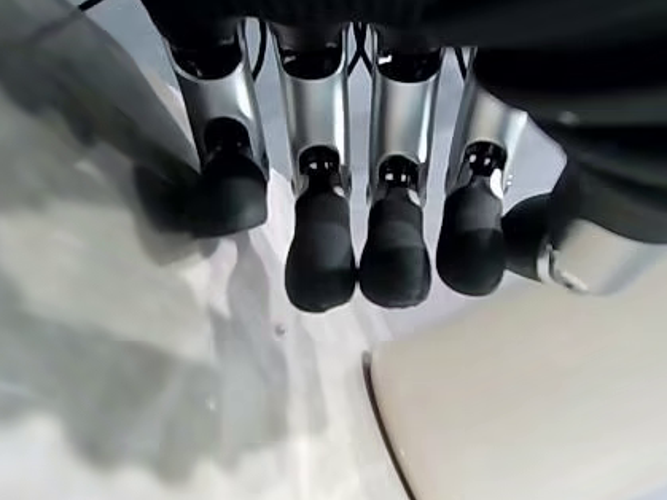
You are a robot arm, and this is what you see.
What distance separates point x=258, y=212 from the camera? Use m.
0.116 metres.

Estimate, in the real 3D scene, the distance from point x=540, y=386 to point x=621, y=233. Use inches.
3.8 inches.

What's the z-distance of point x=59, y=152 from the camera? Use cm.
8.0 centimetres.

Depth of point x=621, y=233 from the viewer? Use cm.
8.6 centimetres.

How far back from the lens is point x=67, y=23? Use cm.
10.2 centimetres.

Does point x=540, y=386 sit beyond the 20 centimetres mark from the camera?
No.

